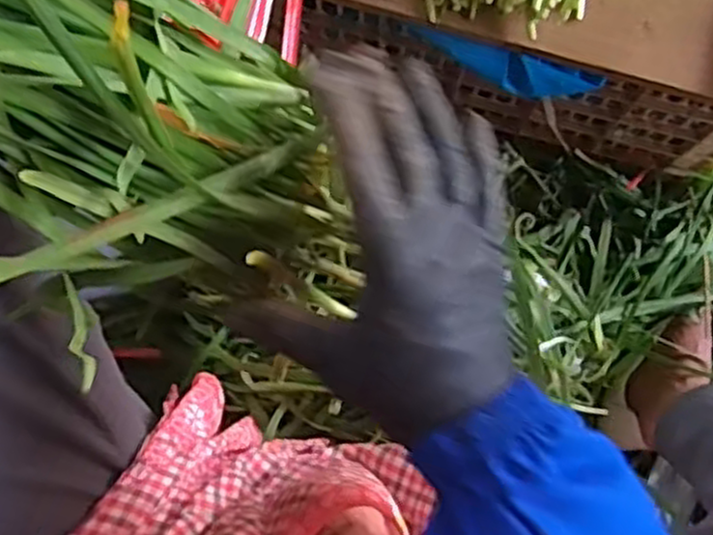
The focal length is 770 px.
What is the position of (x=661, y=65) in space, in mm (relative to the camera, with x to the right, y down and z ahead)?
(223, -148, 556)

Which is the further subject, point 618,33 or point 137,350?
point 137,350

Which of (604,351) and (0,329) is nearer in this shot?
(0,329)

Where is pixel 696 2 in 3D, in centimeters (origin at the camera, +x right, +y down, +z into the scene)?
(25.2, -19.7, 56.4)

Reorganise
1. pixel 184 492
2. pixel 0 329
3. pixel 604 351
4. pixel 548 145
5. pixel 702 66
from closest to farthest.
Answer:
pixel 0 329
pixel 184 492
pixel 702 66
pixel 604 351
pixel 548 145

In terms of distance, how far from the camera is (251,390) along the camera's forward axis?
618mm

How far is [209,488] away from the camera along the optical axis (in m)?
0.458

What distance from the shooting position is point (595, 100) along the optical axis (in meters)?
0.677

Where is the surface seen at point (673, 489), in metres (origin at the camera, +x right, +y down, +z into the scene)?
(0.294, 0.205, 0.709)

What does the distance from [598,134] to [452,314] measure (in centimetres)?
48.6

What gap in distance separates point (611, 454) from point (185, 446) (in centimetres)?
26.2

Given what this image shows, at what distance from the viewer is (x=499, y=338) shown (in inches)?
12.85

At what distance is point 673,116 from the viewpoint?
664 mm

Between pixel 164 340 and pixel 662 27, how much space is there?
512 millimetres

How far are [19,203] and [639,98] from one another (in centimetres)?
50.2

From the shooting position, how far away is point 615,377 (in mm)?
747

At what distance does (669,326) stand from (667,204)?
0.125 metres

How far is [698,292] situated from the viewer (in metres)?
0.726

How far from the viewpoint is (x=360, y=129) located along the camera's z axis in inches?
12.24

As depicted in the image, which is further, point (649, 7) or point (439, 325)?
point (649, 7)

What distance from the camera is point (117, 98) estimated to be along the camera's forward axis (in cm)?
29.7

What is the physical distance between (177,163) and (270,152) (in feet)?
0.150

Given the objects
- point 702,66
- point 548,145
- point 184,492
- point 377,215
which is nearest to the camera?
point 377,215
